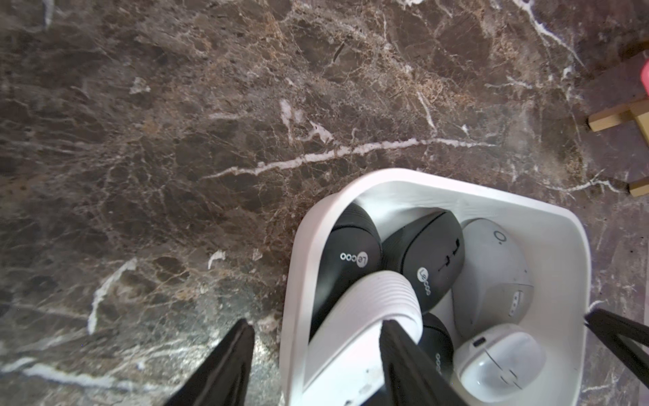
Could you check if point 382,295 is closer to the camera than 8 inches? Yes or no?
Yes

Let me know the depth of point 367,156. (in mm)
180 millimeters

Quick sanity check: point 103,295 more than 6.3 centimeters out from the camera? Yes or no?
Yes

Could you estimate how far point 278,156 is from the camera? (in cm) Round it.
15 centimeters

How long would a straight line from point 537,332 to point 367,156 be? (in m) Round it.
0.21 meters

